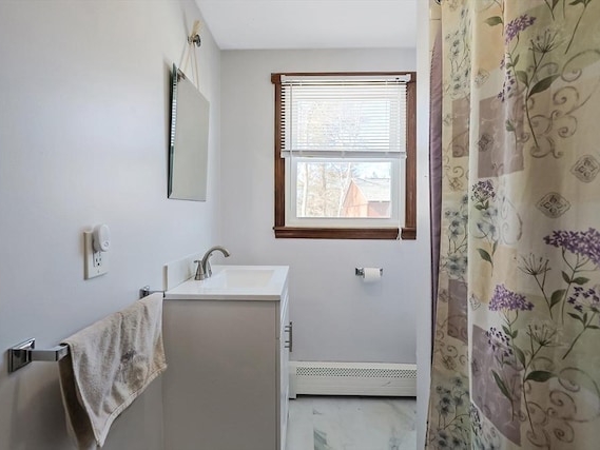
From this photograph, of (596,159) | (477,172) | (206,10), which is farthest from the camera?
(206,10)

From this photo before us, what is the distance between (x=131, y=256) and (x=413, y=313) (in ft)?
5.93

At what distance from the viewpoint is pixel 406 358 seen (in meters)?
2.14

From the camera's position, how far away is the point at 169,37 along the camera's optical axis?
1.32m

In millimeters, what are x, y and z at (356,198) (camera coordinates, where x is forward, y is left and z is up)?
(2163, -395, 184)

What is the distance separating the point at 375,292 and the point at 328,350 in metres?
0.52

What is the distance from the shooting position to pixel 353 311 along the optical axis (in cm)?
215

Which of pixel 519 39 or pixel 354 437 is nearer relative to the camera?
pixel 519 39

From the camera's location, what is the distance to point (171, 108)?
132 centimetres

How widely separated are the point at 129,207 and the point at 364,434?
1721 mm

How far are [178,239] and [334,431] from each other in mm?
1396

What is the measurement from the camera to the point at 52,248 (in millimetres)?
701

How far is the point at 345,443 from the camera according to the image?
169cm

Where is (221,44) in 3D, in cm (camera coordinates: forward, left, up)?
(205, 52, 120)

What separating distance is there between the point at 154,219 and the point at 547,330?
120 cm

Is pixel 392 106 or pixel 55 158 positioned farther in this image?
pixel 392 106

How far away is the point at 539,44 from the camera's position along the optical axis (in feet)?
1.72

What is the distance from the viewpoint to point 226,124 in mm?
2140

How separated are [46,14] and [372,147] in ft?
5.85

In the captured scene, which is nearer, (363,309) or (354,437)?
(354,437)

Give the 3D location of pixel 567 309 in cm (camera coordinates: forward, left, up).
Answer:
(52, -44, -14)

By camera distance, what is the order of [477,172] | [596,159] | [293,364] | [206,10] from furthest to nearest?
[293,364]
[206,10]
[477,172]
[596,159]

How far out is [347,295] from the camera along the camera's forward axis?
2147 millimetres
